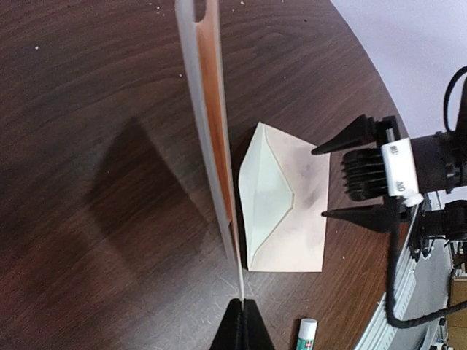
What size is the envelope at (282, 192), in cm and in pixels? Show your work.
Actual size ≈ 16.1 cm
Edge pixels: (279, 271), (286, 133)
Size in pixels = √((286 − 279)² + (271 − 133)²) = 138 px
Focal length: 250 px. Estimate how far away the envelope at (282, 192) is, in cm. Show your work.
Depth = focal length × actual size / size in pixels = 250 × 16.1 / 138 = 29.2 cm
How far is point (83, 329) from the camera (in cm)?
14.9
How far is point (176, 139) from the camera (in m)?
0.220
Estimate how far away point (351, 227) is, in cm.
33.3
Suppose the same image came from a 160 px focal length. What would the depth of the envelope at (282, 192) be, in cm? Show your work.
Depth = focal length × actual size / size in pixels = 160 × 16.1 / 138 = 18.7 cm
